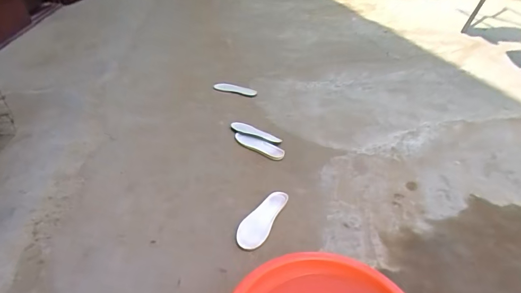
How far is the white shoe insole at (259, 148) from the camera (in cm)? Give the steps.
Edge pixels: (235, 134), (284, 157)
Actual span ≈ 19.8 cm
Span in the image = √((284 - 235)² + (157 - 134)²) = 54 px
Focal length ≈ 360 px
Depth = focal length · actual span / span in the image = 360 · 19.8 / 54 = 132.0 cm
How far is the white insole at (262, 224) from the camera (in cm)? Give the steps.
Edge pixels: (276, 191), (244, 249)
Actual span ≈ 18.4 cm
Span in the image = √((276 - 244)² + (249 - 191)²) = 66 px
Depth = focal length · actual span / span in the image = 360 · 18.4 / 66 = 100.4 cm
